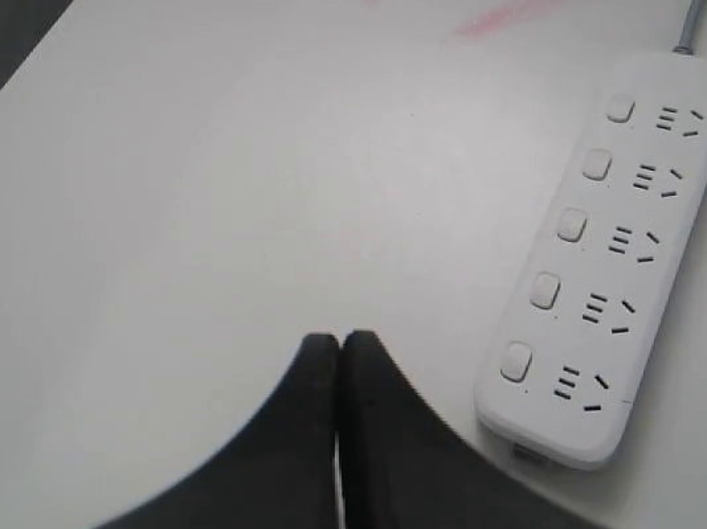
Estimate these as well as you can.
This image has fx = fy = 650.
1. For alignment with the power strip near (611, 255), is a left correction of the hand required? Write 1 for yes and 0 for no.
0
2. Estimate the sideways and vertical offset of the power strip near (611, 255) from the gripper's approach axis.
right 0.144 m, down 0.061 m
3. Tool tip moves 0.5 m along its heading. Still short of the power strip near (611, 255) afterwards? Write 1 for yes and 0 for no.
0
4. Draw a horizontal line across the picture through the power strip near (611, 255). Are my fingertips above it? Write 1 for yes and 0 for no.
0
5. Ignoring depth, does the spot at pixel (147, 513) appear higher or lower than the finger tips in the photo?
lower
